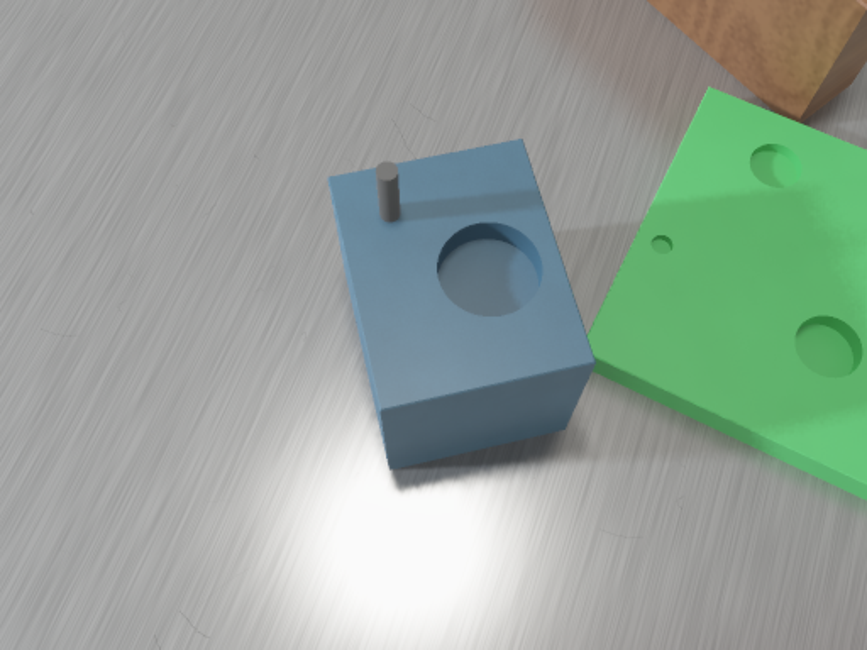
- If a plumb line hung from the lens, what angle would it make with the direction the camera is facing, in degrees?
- about 23 deg
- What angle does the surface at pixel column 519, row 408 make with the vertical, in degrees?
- about 0 deg
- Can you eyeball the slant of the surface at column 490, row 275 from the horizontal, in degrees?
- about 0 deg
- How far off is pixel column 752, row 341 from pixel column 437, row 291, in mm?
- about 134 mm
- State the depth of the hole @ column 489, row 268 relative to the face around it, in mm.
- about 12 mm
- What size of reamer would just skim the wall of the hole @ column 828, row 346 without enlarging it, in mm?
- about 26 mm
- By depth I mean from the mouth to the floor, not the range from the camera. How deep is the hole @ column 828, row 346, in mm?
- about 9 mm
